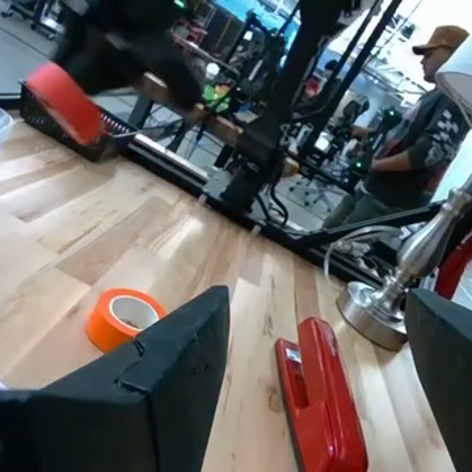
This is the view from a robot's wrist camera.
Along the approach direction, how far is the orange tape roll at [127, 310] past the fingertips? 22.6 cm
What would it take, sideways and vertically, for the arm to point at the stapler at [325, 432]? right by 2.5 cm and down by 20.5 cm
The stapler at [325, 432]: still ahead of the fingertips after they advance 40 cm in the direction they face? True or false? false
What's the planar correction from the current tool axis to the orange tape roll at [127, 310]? left by 14.3 cm and down by 12.6 cm
